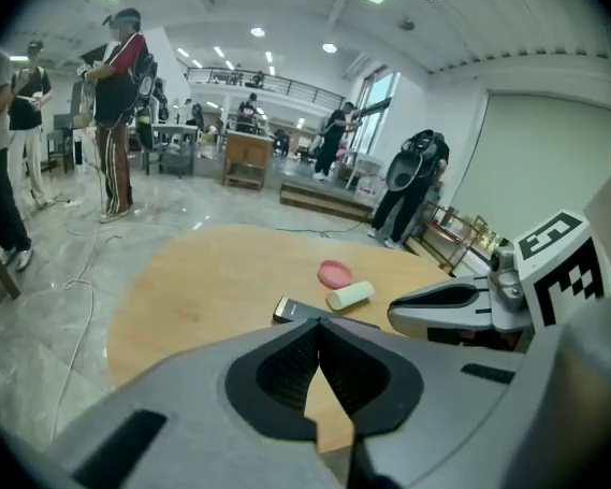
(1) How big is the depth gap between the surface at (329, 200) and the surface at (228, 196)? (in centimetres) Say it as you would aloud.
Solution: Fifty-nine centimetres
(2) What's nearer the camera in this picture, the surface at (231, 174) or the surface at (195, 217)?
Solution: The surface at (195, 217)
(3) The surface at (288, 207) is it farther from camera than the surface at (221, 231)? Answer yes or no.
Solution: Yes
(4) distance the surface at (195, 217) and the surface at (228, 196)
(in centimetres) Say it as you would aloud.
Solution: Sixty-eight centimetres
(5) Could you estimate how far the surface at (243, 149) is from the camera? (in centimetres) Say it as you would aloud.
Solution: One hundred eighty-nine centimetres
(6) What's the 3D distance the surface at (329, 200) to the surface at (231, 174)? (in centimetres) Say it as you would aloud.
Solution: One hundred fifty-four centimetres
